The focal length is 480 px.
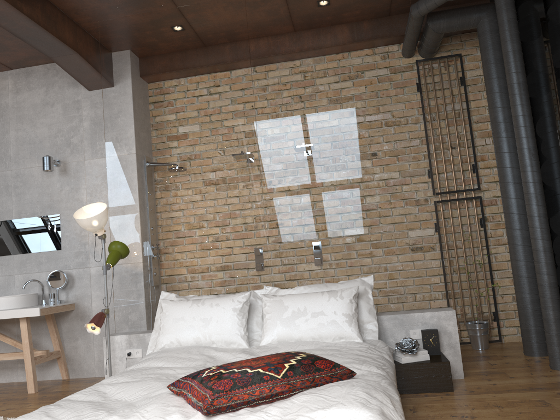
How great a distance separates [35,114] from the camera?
17.3 feet

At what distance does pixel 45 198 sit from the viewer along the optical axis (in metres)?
5.16

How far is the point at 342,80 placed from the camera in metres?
4.11

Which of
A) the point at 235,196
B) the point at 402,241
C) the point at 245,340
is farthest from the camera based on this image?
the point at 235,196

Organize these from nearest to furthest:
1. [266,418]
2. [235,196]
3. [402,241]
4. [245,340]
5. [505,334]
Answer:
[266,418] < [245,340] < [402,241] < [235,196] < [505,334]

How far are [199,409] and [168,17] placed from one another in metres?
3.64

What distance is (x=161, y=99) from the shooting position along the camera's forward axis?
4366 mm

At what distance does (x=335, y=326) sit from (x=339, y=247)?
33.2 inches

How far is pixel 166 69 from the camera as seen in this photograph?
4386 mm

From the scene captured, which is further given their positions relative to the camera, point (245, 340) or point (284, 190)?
point (284, 190)

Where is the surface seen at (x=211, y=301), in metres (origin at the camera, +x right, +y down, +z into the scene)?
(-0.51, 0.67, 3.59)

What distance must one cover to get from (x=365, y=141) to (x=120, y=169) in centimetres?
219

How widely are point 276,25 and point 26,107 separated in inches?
117

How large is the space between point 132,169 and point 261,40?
5.33ft

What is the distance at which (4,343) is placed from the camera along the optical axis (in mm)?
5078

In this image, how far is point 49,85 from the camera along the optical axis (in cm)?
528

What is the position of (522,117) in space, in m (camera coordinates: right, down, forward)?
(1.87, -0.71, 3.73)

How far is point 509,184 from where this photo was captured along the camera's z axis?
4171 millimetres

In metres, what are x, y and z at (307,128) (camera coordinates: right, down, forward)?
(0.23, -0.70, 4.12)

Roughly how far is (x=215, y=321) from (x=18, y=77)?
381 cm

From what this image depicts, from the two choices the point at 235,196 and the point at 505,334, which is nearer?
the point at 235,196

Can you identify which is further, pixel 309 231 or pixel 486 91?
pixel 486 91

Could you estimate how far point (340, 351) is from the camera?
9.37 feet
